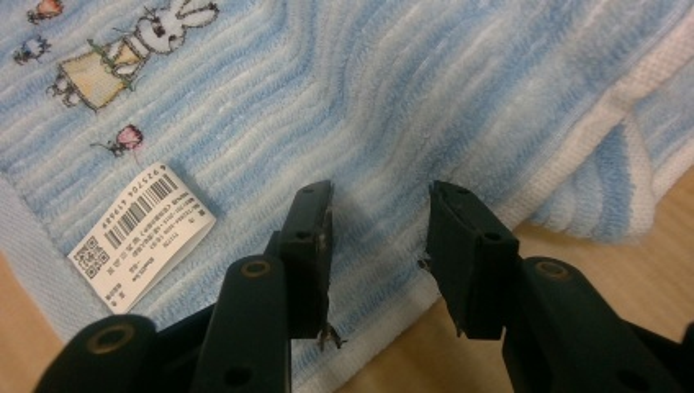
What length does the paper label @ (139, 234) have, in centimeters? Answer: About 4.1 centimeters, I think.
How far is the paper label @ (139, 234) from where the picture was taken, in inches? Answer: About 4.4 inches.
